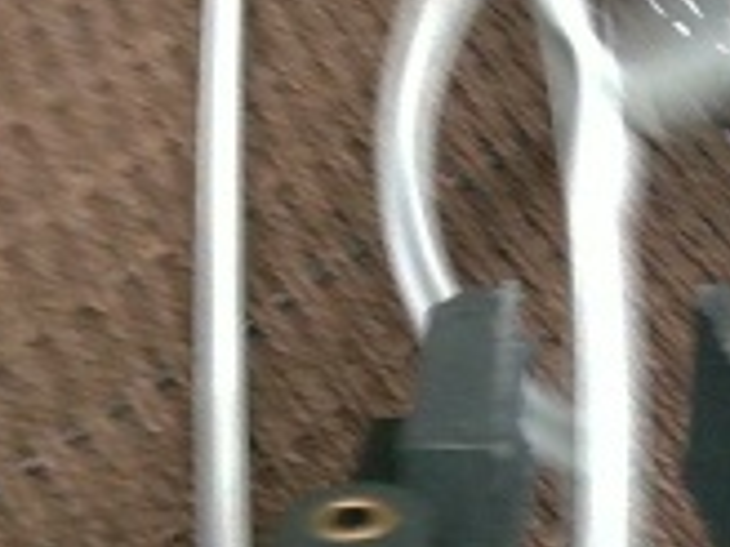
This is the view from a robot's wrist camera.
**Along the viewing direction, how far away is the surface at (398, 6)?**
10.6 inches.

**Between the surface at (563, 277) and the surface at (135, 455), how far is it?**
4.3 inches.

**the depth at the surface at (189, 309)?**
9.3 inches.

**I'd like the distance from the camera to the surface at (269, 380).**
9.0 inches.

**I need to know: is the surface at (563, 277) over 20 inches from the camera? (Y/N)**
N.

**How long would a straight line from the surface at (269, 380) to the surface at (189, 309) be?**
1.0 inches.

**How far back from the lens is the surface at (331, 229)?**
9.6 inches.

